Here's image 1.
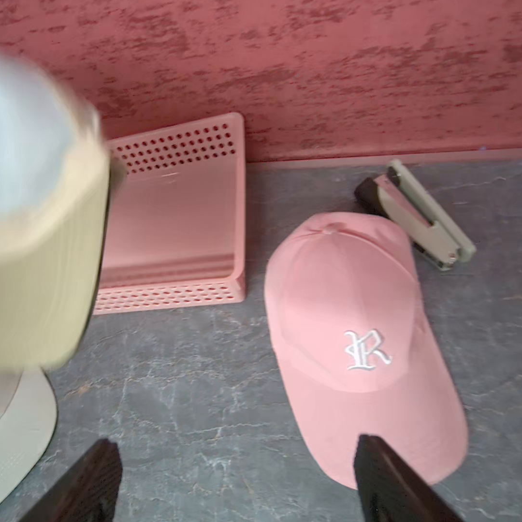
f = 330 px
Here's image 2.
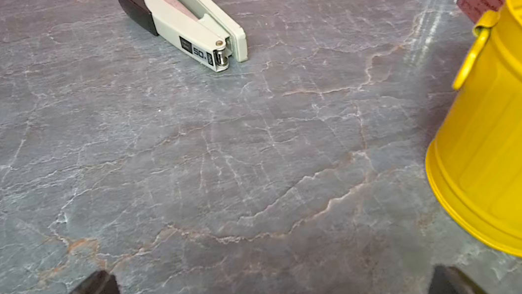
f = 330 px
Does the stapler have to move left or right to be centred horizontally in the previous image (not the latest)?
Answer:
Left.
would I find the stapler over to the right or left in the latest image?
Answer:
Left.
